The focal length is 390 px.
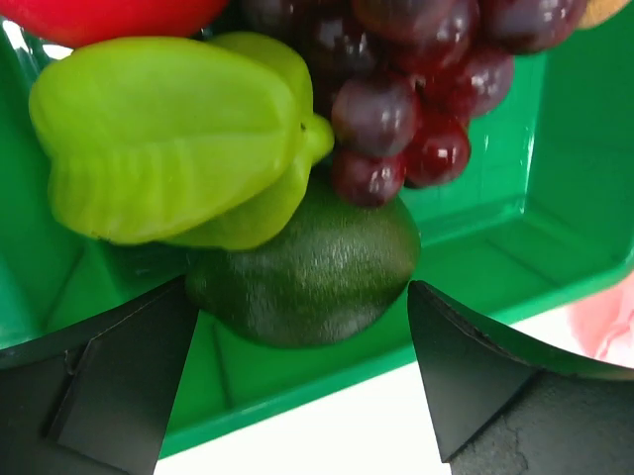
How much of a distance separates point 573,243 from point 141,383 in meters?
0.21

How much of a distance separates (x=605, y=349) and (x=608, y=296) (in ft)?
0.22

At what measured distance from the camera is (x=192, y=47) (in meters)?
0.08

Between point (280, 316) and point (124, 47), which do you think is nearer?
point (124, 47)

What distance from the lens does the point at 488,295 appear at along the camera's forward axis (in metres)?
0.17

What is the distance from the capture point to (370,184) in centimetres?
10.1

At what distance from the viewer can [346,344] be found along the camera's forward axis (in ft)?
0.50

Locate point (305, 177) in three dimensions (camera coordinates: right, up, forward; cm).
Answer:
(-0.2, 1.5, 8.8)

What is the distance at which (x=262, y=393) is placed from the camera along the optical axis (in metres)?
0.14

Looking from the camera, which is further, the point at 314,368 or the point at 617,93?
the point at 617,93

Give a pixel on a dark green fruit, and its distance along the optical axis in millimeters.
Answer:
[307,276], 114 millimeters

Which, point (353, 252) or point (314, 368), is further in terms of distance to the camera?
point (314, 368)

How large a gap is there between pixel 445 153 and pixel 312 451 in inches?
8.96

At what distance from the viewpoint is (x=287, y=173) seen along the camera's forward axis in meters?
0.09

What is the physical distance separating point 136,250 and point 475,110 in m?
0.14

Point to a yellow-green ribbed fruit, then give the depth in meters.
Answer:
[178,139], 0.079 meters

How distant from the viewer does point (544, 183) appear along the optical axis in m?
0.21

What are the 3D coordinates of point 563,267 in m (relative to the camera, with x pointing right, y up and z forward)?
(0.118, -0.012, 0.184)

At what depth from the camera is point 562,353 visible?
79mm
